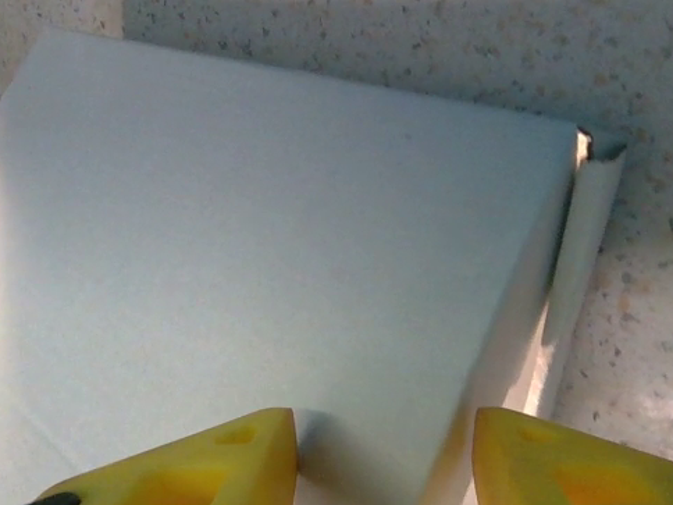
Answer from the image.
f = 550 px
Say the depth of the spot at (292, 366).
4.3 inches.
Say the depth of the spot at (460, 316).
3.8 inches.
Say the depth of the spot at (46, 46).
7.7 inches.
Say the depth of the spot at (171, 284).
5.2 inches.
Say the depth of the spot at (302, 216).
4.8 inches.
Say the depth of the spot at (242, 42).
7.1 inches.
